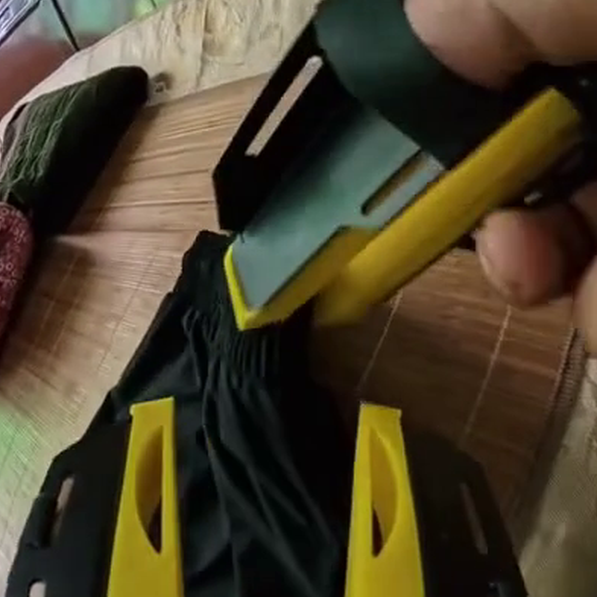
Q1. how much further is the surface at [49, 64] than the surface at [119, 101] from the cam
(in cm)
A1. roughly 31.7 cm

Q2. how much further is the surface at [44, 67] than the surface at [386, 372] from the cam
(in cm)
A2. roughly 70.4 cm

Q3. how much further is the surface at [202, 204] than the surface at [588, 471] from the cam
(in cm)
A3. roughly 26.0 cm

